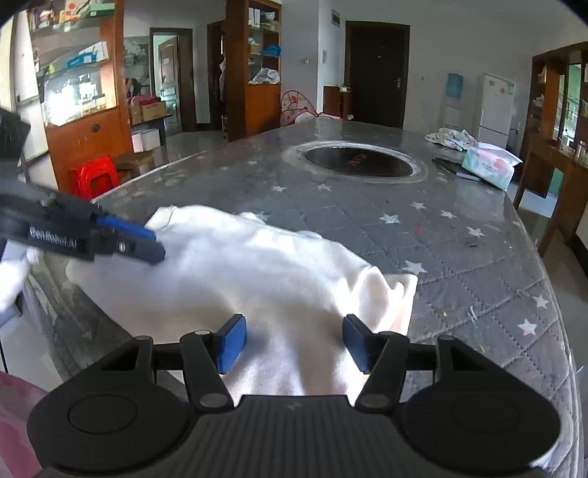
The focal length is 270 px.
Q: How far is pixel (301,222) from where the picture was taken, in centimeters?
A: About 31.1 centimeters
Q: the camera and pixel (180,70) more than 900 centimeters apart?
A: No
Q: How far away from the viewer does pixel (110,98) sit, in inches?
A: About 60.9 inches
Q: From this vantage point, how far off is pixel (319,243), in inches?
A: About 8.8 inches
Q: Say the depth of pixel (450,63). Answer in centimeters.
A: About 281.8 centimeters
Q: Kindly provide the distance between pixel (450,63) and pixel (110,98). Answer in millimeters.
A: About 4315 millimeters
